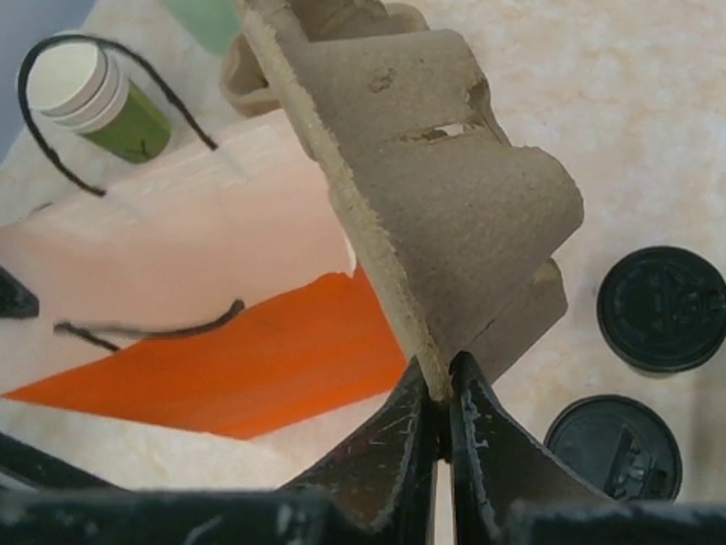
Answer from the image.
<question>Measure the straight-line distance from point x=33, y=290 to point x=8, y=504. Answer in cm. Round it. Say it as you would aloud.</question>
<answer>Forty-two centimetres</answer>
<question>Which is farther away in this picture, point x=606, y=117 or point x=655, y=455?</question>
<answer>Point x=606, y=117</answer>
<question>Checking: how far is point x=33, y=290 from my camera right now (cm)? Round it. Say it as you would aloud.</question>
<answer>Forty-two centimetres</answer>
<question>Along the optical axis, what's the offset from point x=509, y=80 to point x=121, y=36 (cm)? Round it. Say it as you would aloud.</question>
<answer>Twenty-two centimetres</answer>
